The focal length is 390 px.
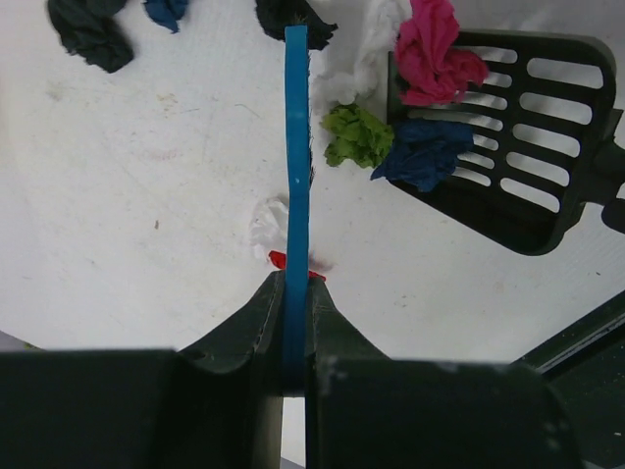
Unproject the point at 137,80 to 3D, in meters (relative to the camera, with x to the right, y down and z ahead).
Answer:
(-0.122, -0.107, 0.268)

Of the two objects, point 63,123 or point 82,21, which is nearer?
point 82,21

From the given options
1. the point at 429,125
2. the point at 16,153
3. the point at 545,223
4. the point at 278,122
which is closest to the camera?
the point at 545,223

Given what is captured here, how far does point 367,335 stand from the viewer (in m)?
0.373

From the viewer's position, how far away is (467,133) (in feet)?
0.714

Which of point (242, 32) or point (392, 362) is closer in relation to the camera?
point (392, 362)

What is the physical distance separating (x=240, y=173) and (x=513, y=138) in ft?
0.605

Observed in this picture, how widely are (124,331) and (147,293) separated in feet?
0.361

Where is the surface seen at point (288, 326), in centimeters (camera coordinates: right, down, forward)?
(-0.7, 2.8, 11.8)

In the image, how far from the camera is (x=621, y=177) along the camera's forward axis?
0.145m

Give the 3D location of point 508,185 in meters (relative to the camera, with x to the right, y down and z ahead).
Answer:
(0.124, -0.031, 0.242)

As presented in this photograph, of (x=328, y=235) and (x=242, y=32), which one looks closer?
(x=242, y=32)

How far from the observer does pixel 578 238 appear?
0.254 meters

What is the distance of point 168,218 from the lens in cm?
34.5

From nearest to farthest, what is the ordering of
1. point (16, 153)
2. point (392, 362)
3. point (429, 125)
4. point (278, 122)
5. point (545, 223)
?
point (392, 362)
point (545, 223)
point (429, 125)
point (278, 122)
point (16, 153)

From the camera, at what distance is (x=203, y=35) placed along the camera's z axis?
9.32 inches

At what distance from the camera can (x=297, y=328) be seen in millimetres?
117

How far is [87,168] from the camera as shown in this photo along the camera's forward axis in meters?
0.333

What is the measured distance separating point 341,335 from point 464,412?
5.8 centimetres

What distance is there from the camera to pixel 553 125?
0.586ft

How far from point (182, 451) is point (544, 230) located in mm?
200

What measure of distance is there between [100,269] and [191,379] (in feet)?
1.448

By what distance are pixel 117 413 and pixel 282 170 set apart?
258 millimetres
